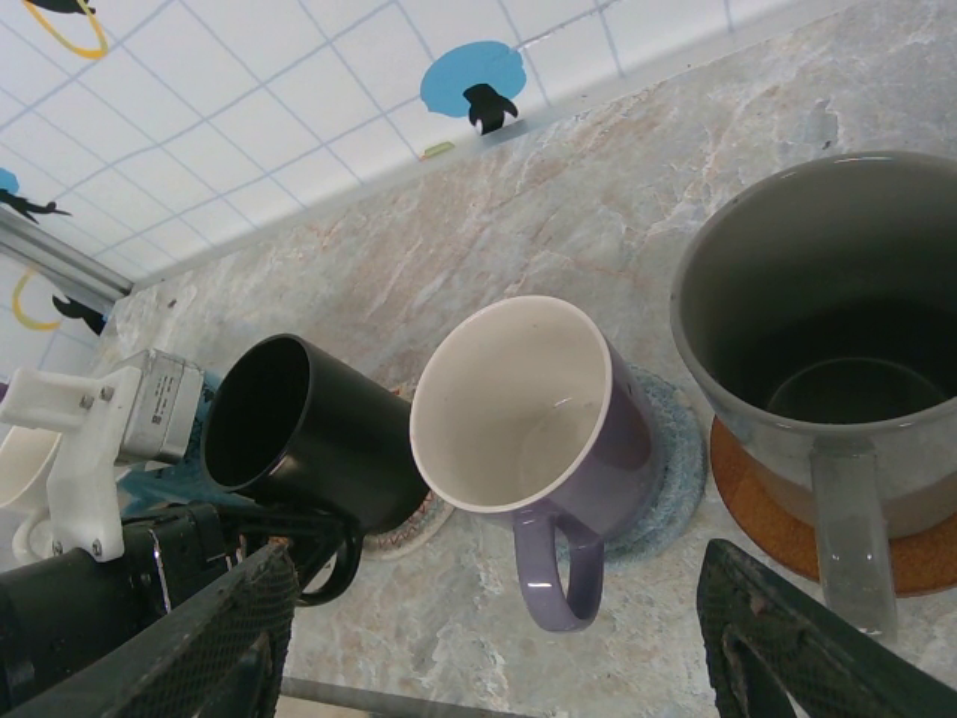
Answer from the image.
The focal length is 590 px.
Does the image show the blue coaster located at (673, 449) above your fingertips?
yes
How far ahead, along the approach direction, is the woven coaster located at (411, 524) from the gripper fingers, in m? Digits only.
0.18
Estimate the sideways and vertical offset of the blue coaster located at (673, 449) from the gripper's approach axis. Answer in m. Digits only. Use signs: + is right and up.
0.08, -0.08
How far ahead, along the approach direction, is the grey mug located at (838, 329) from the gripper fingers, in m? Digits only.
0.13
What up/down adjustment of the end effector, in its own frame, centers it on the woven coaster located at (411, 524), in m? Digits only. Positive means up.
-0.15
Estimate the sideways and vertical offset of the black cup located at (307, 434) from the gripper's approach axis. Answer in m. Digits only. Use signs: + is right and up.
-0.08, -0.07
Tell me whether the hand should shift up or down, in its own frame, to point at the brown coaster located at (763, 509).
down
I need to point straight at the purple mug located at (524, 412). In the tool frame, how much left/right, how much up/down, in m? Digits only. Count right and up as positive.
0.02, -0.08
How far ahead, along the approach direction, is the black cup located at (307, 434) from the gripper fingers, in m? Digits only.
0.15
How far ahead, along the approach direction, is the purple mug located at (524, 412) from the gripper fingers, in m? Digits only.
0.18
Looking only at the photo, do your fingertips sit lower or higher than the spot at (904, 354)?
lower
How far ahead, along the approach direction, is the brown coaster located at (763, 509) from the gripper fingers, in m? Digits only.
0.11
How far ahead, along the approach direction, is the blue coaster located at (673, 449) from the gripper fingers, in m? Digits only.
0.15
